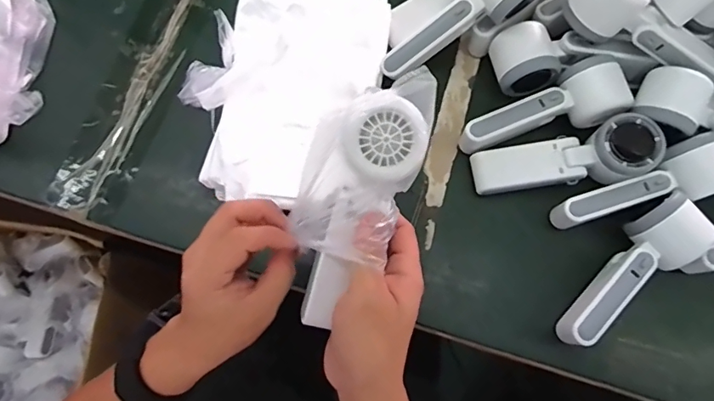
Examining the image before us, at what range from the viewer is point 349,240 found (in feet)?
1.03

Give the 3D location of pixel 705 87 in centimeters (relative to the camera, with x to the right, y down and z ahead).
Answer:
(32.0, -10.4, 43.9)

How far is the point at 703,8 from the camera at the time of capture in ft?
1.46

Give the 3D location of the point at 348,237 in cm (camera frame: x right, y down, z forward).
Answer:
(-0.6, 2.4, 31.5)

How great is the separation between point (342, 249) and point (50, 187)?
317 millimetres

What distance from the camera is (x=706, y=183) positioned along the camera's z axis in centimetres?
42.4

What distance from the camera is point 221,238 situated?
0.32 meters

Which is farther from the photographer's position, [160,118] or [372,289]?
[160,118]

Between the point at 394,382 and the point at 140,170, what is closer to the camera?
the point at 394,382

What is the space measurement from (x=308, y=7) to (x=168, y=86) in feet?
0.54

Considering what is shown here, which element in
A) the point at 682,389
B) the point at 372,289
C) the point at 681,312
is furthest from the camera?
the point at 681,312

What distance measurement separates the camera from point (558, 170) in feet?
1.47

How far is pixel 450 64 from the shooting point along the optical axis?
0.51 metres

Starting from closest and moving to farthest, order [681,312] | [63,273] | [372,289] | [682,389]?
[372,289]
[682,389]
[681,312]
[63,273]

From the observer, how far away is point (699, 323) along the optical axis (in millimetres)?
466

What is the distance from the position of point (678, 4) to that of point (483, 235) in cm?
27.6

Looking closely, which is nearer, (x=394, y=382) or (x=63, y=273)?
(x=394, y=382)

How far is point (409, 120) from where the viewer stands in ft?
1.01

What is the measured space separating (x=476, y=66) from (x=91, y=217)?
16.34 inches

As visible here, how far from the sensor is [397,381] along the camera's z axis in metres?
0.32

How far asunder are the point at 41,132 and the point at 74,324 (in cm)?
47.7

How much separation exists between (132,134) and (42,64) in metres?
0.13

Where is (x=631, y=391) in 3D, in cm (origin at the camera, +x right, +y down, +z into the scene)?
(24.5, 17.0, 42.7)
